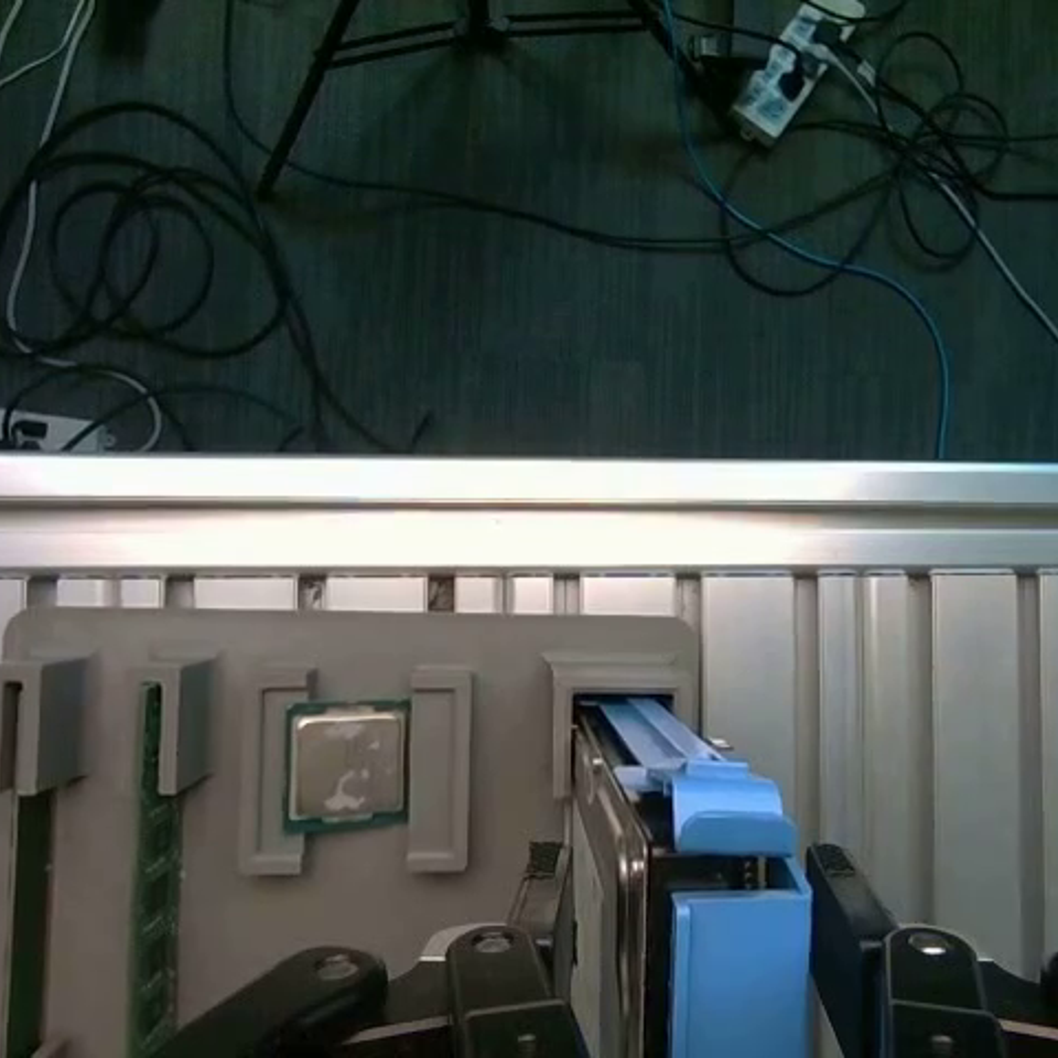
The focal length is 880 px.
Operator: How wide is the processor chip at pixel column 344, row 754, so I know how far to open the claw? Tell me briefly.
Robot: roughly 3.3 centimeters
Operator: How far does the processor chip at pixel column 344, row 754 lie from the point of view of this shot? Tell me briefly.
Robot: It's roughly 25.5 centimeters from the lens.
